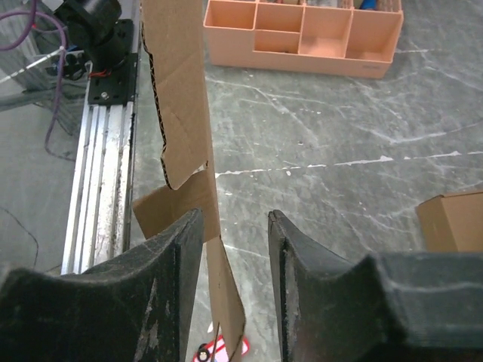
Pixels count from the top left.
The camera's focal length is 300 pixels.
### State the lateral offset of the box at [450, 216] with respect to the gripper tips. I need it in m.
Right 0.275 meters

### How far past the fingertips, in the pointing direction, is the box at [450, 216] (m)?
0.130 meters

